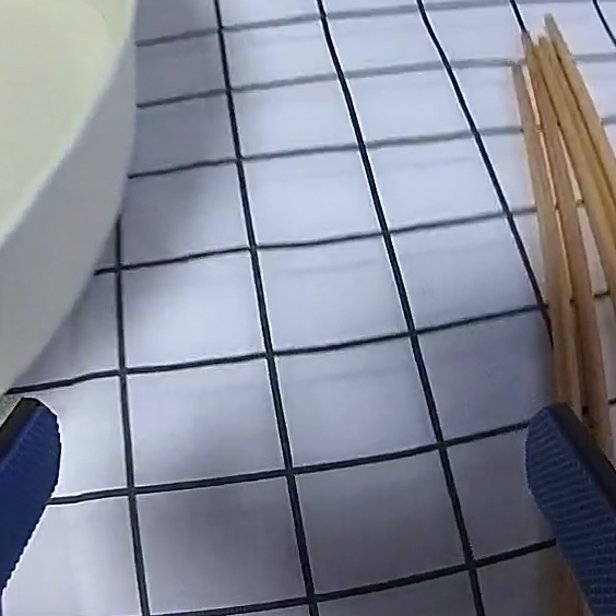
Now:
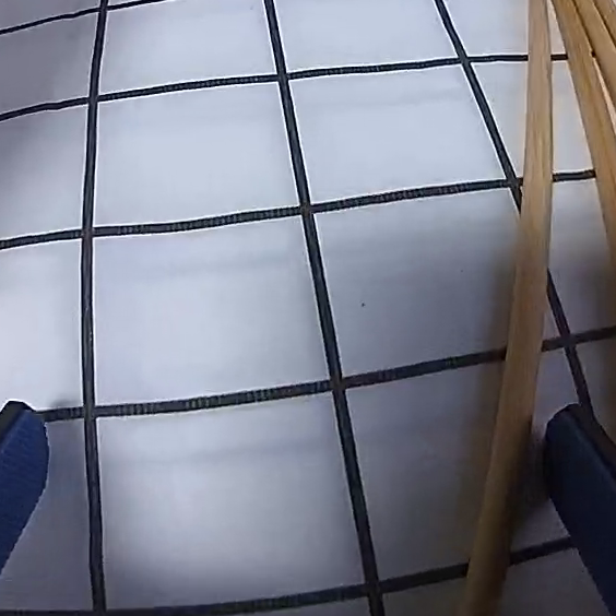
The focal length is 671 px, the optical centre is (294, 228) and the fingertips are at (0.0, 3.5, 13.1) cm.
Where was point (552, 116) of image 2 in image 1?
[535, 174]
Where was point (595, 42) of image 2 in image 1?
[560, 115]
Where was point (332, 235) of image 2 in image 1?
[401, 248]
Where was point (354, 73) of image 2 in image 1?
[404, 144]
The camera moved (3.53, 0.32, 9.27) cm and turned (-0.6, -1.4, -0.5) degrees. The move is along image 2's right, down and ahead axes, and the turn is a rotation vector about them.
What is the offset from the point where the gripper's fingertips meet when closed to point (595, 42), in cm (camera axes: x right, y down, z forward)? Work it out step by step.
Same point in image 1: (560, 115)
Lens distortion: too large to triangulate
Estimated depth ≈ 16.8 cm
Right of the camera ≈ 8.4 cm
Down from the camera ≈ -5.2 cm
From the fingertips = (right, down, depth) - fingertips = (8.4, -5.2, 16.8) - (0.0, 3.5, 13.1) = (8.4, -8.7, 3.7) cm
Between the fingers? no
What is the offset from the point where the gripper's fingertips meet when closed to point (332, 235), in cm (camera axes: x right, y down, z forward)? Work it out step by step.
Same point in image 1: (401, 248)
Lens distortion: small
Corrected for the turn = (401, 248) rotated by (0.6, 1.4, 0.5) degrees = (418, 242)
Shift in x = 418 - 332 = 86 px
Pixels from centre = 418 - 294 = 124 px
Depth = (focal length * move right - pixels from centre * move ahead) / shift = (671 * 3.53 - 124 * 9.27) / 86 = (2368.63 - 1149.48) / 86 = 1219.15 / 86 = 14.2 cm
Right of the camera = (x - centre x) * depth / focal length = (332 - 294) * 14.2 / 671 = 0.8 cm
Down from the camera = (y - centre y) * depth / focal length = (235 - 228) * 14.2 / 671 = 0.1 cm
From the fingertips = (right, down, depth) - fingertips = (0.8, 0.1, 14.2) - (0.0, 3.5, 13.1) = (0.8, -3.4, 1.1) cm
Between the fingers? no
